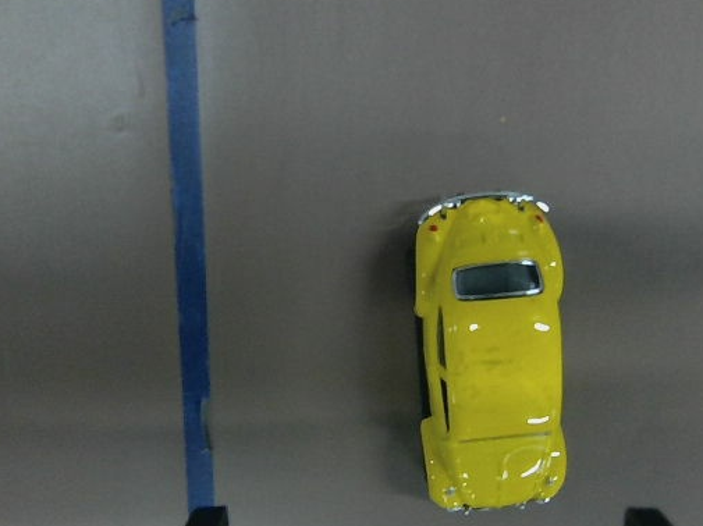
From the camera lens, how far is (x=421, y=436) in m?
0.216

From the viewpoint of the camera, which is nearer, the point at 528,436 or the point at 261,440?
the point at 528,436

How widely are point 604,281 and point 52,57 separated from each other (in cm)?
18.1

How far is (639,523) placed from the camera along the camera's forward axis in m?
0.135

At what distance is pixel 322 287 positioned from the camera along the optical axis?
206 millimetres

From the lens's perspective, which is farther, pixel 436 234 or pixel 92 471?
pixel 92 471

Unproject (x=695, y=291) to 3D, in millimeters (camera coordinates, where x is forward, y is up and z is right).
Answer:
(204, -9, 111)

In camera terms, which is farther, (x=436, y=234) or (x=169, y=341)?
(x=169, y=341)

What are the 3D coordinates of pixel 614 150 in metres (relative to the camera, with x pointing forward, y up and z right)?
(0.195, 0.034, 0.080)

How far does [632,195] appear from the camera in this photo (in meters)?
0.197

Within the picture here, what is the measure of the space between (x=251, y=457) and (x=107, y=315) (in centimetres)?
6.7

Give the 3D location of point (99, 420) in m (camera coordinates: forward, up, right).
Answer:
(0.217, -0.053, -0.085)

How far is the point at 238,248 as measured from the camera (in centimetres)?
20.4

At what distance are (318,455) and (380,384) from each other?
0.110 feet

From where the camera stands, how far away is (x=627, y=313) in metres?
0.206

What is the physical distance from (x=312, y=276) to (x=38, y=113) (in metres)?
0.095

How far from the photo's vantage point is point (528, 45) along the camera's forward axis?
189 millimetres

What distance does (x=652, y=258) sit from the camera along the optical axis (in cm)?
20.2

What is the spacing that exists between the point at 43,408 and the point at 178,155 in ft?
0.321

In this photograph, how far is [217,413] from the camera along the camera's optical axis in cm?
21.6

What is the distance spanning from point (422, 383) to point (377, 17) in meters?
0.111
